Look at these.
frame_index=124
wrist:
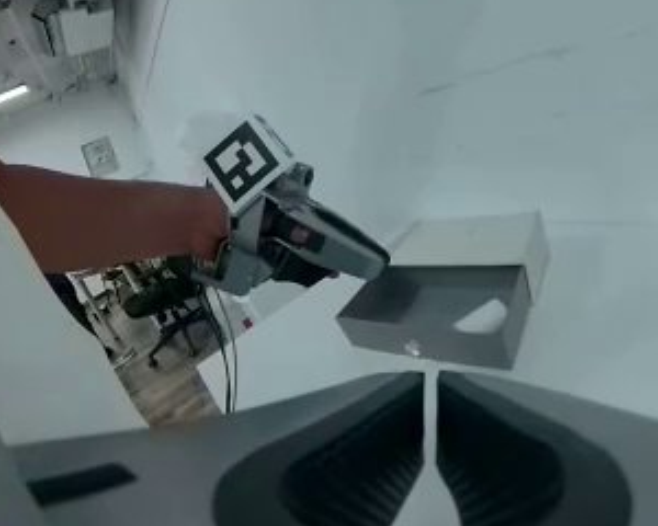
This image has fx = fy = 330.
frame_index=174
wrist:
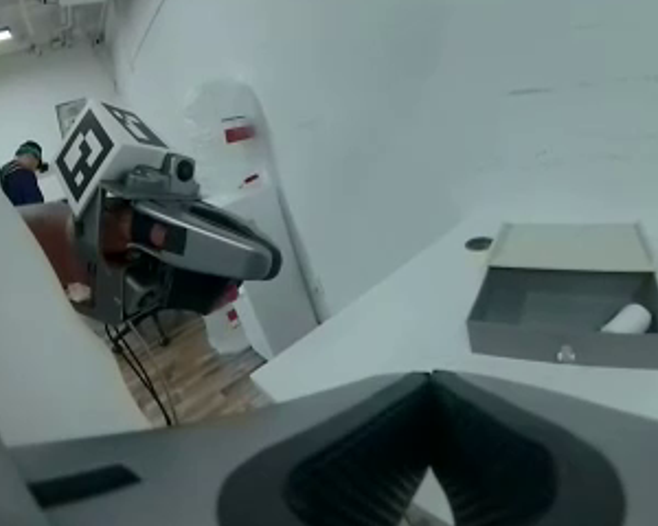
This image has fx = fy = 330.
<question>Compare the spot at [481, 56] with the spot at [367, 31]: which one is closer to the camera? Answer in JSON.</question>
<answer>{"value": "spot at [481, 56]"}</answer>
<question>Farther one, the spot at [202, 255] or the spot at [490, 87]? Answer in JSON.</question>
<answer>{"value": "spot at [490, 87]"}</answer>
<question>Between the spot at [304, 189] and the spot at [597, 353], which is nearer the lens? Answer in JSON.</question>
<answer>{"value": "spot at [597, 353]"}</answer>
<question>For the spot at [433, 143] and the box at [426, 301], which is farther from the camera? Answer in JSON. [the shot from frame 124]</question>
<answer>{"value": "spot at [433, 143]"}</answer>
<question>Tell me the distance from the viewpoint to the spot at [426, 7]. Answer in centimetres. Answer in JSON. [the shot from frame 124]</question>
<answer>{"value_cm": 45.5}</answer>
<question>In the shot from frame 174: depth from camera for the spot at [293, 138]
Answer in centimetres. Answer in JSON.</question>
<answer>{"value_cm": 102.0}</answer>
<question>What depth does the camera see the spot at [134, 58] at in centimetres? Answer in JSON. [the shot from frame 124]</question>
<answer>{"value_cm": 226.8}</answer>
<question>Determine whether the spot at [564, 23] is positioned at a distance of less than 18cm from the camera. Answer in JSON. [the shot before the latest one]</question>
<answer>{"value": false}</answer>
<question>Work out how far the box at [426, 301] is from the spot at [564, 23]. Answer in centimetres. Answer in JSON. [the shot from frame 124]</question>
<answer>{"value_cm": 44.9}</answer>
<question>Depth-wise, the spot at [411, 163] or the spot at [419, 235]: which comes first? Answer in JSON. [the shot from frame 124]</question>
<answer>{"value": "spot at [419, 235]"}</answer>
